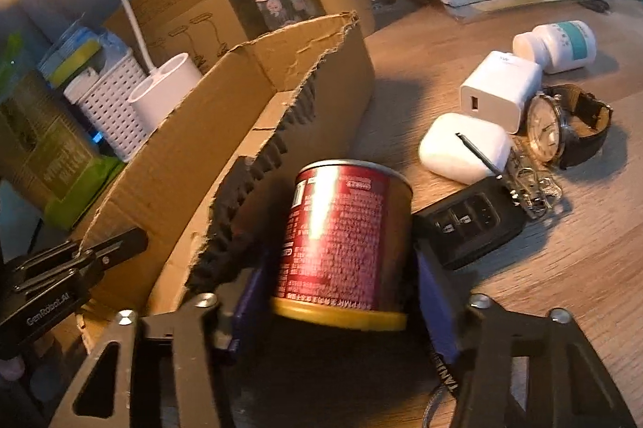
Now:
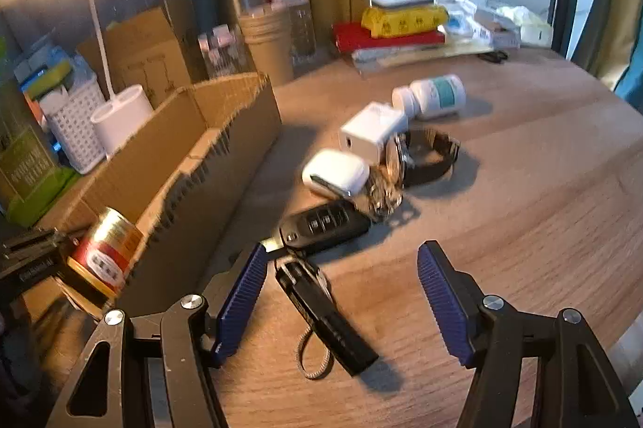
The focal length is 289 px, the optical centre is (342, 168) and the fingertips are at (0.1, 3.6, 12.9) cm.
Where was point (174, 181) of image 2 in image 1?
[229, 174]
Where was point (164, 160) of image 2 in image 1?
[220, 139]
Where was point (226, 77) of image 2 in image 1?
[295, 24]
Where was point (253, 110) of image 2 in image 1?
[341, 57]
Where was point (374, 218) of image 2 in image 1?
[531, 215]
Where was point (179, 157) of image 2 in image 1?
[239, 135]
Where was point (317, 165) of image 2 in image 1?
[439, 135]
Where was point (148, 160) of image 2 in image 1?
[197, 139]
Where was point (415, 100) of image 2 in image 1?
[545, 48]
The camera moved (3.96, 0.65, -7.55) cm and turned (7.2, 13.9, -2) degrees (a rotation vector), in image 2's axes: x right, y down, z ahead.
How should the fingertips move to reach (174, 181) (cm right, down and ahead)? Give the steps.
Same point in image 1: (229, 174)
Lens distortion: too large to triangulate
Depth by eye ≈ 15.9 cm
Right of the camera ≈ -10.5 cm
Down from the camera ≈ 0.8 cm
From the fingertips = (right, down, depth) − fingertips = (-10.5, 0.8, 15.9) − (0.1, 3.6, 12.9) = (-10.6, -2.8, 3.0) cm
Between the fingers? no
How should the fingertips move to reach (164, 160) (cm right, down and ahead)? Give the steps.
Same point in image 1: (220, 139)
Lens distortion: too large to triangulate
Depth by eye ≈ 28.4 cm
Right of the camera ≈ -20.3 cm
Down from the camera ≈ -0.9 cm
From the fingertips = (right, down, depth) − fingertips = (-20.3, -0.9, 28.4) − (0.1, 3.6, 12.9) = (-20.4, -4.5, 15.5) cm
Between the fingers? no
